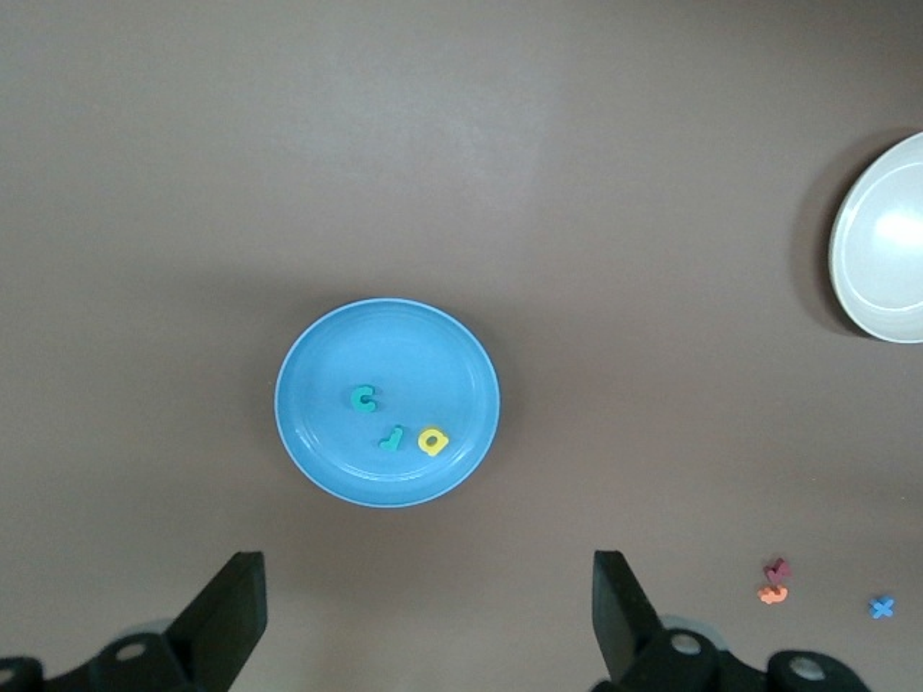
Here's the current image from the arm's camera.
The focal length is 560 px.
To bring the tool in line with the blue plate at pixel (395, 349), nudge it left.
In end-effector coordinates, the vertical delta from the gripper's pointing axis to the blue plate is 0.035 metres up.
